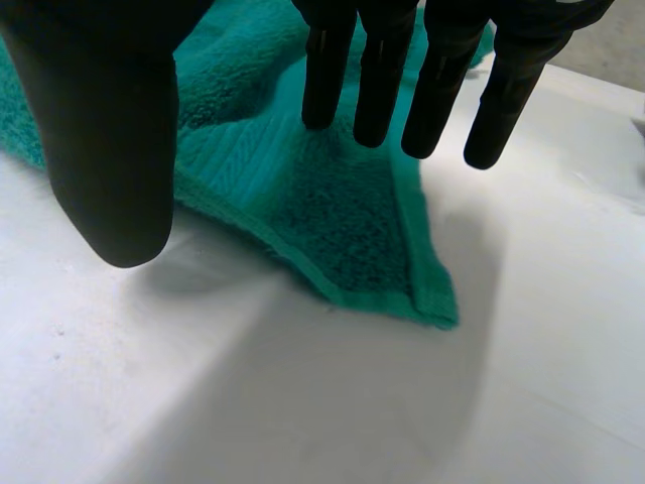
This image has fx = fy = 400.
1. Work out how far the spot at (571,205) is from the camera's viewpoint. I need it in inches. Answer in JSON.
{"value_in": 8.0}
2. What distance separates the spot at (572,253) from the spot at (513,236)? I need it in inches. Answer in JSON.
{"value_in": 1.1}
3. From this vantage point, how far off is the spot at (572,253)? I need it in inches. Answer in JSON.
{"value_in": 6.9}
4. The spot at (508,364) is how far from the camera? I need it in inches. Answer in JSON.
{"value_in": 5.1}
5. Could you work out the distance between the spot at (571,205) and the spot at (594,195)? I need it in inches. Answer in JSON.
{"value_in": 1.0}
